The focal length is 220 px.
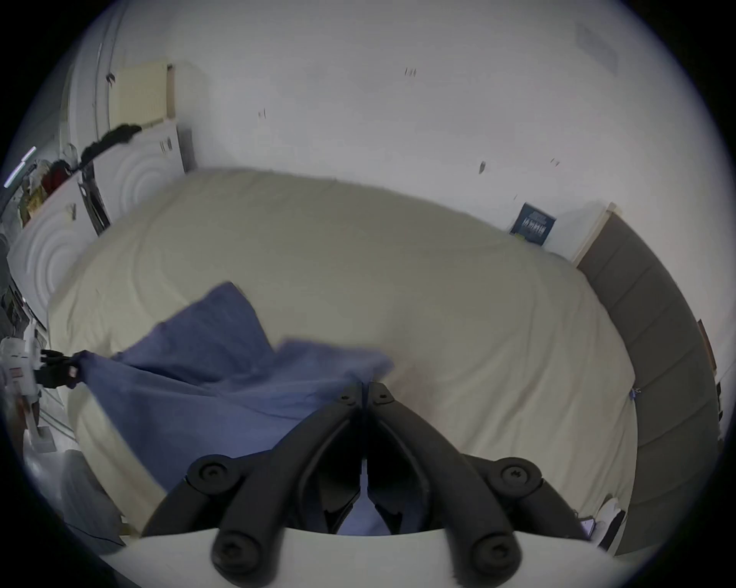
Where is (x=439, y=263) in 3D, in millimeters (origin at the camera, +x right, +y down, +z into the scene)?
(166, -73, 488)

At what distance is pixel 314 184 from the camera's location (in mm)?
725

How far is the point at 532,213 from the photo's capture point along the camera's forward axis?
0.706 m

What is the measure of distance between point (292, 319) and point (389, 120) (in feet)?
2.576

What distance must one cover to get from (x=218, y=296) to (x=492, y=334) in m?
0.514

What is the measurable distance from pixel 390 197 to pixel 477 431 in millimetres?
727

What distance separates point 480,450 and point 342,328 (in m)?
0.285

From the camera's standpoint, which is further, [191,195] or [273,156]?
[273,156]

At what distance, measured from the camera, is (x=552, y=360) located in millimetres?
332

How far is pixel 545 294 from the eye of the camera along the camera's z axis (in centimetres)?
47.2

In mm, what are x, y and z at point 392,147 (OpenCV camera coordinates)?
(94, -568, 720)

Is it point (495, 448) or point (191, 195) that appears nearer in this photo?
point (495, 448)

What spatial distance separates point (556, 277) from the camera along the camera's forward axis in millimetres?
546

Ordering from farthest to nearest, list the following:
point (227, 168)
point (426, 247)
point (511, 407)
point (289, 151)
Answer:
point (227, 168), point (289, 151), point (426, 247), point (511, 407)

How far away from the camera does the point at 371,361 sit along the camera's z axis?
306mm

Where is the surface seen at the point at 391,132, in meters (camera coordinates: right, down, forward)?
(0.088, -0.617, 0.678)

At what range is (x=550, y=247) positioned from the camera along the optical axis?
0.759 m

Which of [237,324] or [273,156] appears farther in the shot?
[273,156]

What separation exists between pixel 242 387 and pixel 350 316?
20.3 cm

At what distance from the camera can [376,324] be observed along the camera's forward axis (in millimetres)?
355

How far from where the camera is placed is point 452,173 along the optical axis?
2.384 ft

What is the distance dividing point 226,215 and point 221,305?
36.1 cm

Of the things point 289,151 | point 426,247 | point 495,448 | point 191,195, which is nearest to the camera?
point 495,448
